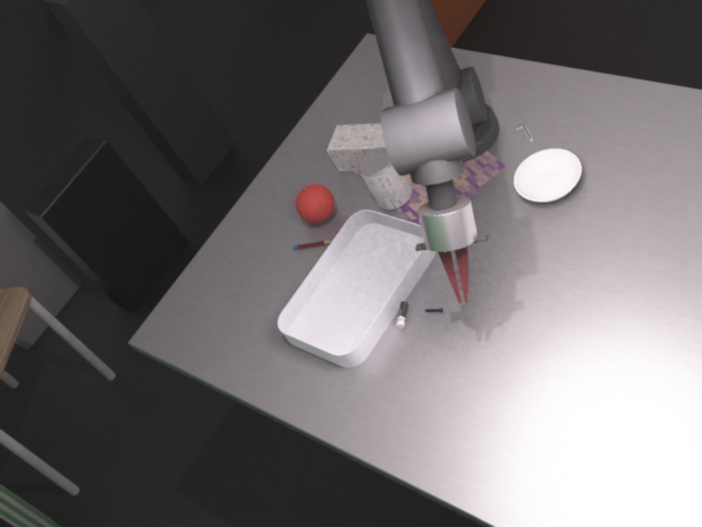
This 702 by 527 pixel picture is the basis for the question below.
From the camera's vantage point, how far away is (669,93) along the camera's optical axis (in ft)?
6.312

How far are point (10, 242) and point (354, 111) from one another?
58.22 inches

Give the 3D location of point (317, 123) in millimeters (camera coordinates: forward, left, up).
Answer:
(2269, 75, 312)

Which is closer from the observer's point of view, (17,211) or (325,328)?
(325,328)

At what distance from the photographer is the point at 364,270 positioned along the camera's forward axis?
1.951 metres

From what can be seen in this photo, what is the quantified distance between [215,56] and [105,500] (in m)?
1.848

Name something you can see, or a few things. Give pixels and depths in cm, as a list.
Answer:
- battery [402,314]: 183.7 cm
- can [384,179]: 194.9 cm

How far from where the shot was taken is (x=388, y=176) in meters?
1.948

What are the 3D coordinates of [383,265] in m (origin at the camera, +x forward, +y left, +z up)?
(1.939, -0.063, -0.004)

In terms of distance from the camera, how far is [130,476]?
2.894 m

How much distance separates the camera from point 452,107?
4.915ft

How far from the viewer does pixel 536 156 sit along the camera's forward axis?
192.4cm

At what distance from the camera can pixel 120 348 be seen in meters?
3.218

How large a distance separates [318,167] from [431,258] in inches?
15.96

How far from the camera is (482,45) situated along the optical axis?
3413 millimetres

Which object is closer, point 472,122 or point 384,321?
point 384,321

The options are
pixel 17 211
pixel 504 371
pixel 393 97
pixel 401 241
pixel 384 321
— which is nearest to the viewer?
pixel 393 97

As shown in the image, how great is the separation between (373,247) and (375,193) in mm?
106
